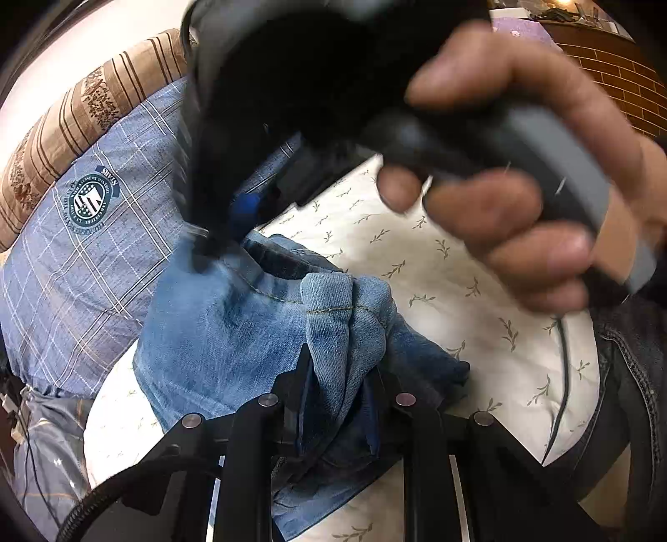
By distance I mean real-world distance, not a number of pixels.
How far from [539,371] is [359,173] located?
15.10 inches

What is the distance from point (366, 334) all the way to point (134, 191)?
0.504 meters

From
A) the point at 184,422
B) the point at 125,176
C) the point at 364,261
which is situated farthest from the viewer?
the point at 125,176

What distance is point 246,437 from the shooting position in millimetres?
59

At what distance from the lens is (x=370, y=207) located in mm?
317

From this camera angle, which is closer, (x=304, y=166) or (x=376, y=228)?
(x=304, y=166)

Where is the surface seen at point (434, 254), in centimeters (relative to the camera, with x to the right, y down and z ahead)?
(9.2, -2.2, 22.0)

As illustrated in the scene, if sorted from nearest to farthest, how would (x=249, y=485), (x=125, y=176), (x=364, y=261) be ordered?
(x=249, y=485), (x=364, y=261), (x=125, y=176)

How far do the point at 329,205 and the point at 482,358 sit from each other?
11.46 inches

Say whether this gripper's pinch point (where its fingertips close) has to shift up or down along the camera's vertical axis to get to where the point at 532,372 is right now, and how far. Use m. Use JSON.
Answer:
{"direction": "down", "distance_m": 0.026}

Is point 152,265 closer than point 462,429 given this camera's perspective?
No

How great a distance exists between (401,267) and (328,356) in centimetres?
15.0

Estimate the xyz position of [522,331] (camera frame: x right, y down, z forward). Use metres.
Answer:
(0.131, 0.037, 0.141)

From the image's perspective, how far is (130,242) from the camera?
372 millimetres

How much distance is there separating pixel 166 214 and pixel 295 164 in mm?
417

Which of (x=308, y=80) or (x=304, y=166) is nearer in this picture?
(x=308, y=80)

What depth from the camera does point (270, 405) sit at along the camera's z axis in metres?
0.076

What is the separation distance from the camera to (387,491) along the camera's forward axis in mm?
109

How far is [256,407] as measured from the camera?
2.87 inches

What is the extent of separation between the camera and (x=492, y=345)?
0.148 metres

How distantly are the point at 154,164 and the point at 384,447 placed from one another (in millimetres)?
533

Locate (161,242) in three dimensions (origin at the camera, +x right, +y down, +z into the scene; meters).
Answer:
(-0.318, -0.068, 0.394)

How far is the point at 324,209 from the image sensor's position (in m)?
0.365

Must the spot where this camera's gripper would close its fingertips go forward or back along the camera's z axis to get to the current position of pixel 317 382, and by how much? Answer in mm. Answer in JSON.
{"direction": "back", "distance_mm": 35}

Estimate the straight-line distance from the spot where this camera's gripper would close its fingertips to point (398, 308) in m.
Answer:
0.086

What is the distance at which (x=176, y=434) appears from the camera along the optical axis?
57mm

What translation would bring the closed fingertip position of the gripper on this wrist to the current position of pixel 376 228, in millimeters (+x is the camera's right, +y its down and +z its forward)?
(48, -91, 151)
